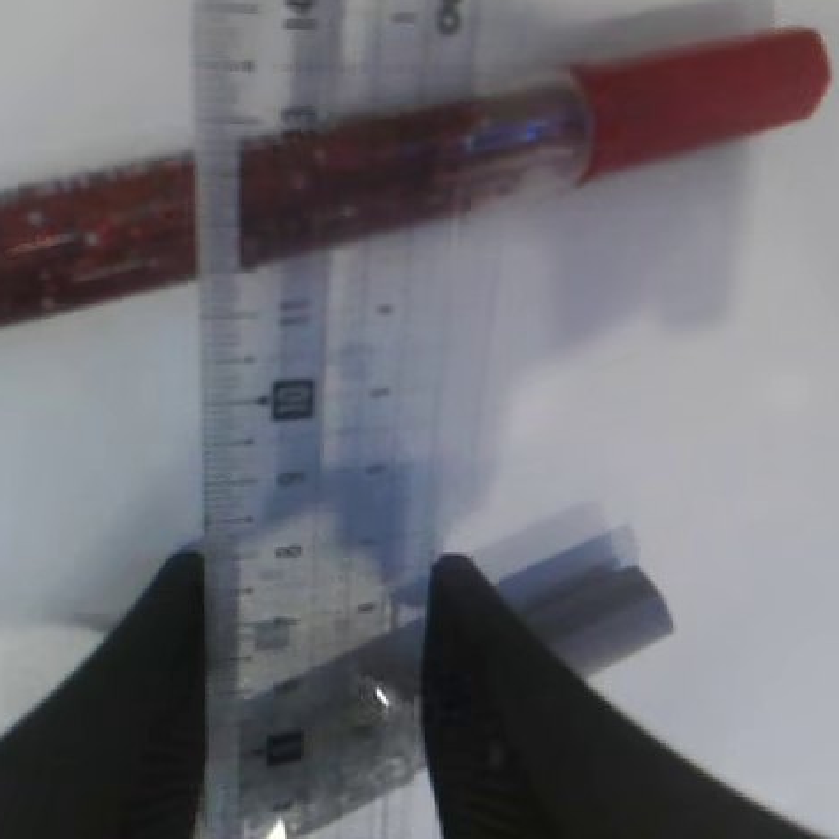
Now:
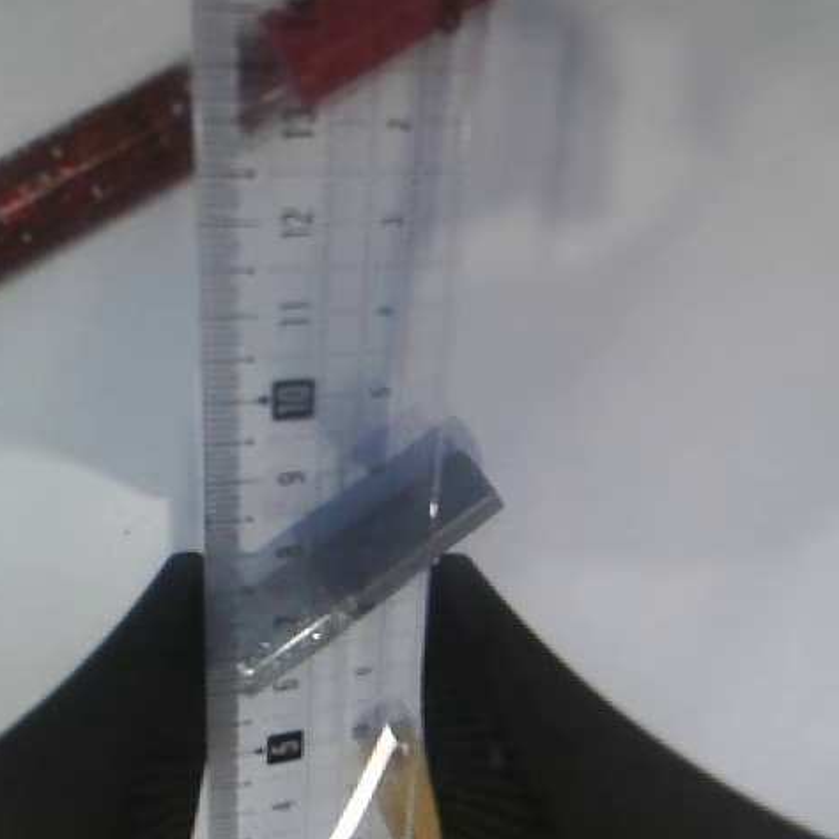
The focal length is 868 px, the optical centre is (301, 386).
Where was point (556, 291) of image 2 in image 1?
[727, 444]
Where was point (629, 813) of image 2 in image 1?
on the gripper
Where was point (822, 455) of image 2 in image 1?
out of view
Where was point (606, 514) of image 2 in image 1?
[693, 688]
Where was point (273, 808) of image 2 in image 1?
out of view
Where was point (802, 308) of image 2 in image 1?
out of view
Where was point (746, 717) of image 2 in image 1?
out of view
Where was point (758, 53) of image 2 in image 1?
out of view
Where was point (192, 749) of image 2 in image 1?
on the gripper
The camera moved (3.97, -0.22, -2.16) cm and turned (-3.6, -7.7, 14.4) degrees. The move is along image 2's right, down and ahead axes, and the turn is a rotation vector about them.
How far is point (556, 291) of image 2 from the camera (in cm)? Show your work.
Match in image 1: (727, 444)
Lens distortion: small
Without the rotation = (727, 444) rotated by (3.6, 7.7, -14.4) degrees = (877, 260)
Disparity in x = 877 - 556 = 321 px
Pixels from centre = 877 - 301 = 576 px
Depth = (focal length * move right - pixels from centre * move ahead) / disparity = (868 * 3.97 - 576 * (-2.16)) / 321 = (3445.96 - (-1244.16)) / 321 = 4690.12 / 321 = 14.6 cm
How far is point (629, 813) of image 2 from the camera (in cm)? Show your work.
Match in image 1: it moves with the camera, so can't triangulate
Depth by eye ≈ 6.4 cm
